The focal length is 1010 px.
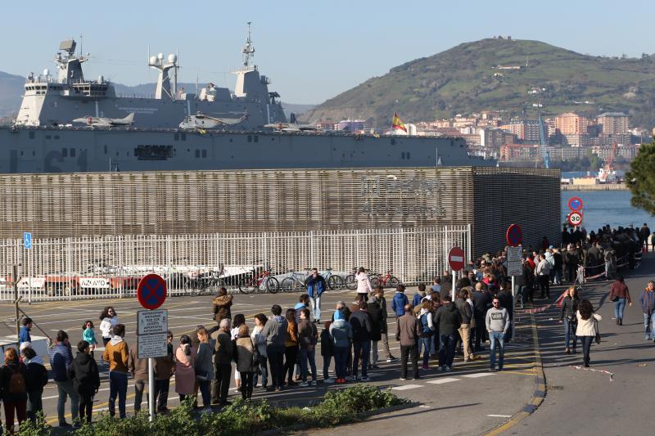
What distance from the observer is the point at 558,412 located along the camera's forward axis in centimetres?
1417

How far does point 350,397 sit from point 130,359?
3.23m

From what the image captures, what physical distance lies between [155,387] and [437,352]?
6.51 meters

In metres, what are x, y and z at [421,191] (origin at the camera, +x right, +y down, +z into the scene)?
(3.28, -0.94, 35.28)

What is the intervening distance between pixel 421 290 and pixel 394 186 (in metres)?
15.7

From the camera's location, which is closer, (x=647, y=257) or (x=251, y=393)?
(x=251, y=393)

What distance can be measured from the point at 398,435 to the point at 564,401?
3.35 metres

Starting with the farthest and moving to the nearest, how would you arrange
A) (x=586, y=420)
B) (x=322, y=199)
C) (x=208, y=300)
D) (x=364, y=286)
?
(x=322, y=199) → (x=208, y=300) → (x=364, y=286) → (x=586, y=420)

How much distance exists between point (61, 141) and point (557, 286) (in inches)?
2059

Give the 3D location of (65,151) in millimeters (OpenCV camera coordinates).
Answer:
(-19906, -5031, 76562)

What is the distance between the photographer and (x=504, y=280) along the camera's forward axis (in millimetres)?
26266

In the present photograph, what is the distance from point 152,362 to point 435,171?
73.7ft

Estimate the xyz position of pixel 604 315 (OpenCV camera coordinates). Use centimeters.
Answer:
(697, 245, 2539)

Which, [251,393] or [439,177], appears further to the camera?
[439,177]

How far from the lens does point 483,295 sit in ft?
65.7

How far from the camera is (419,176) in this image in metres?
35.2

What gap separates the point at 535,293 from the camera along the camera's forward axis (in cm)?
3084

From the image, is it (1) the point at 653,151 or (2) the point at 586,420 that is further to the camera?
(1) the point at 653,151

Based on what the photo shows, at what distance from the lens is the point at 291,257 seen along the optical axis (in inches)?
1361

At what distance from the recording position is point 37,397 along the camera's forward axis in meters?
13.9

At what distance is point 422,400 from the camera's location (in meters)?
15.2

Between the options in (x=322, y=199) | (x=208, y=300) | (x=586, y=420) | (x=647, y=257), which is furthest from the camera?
(x=647, y=257)

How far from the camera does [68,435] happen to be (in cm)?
1291
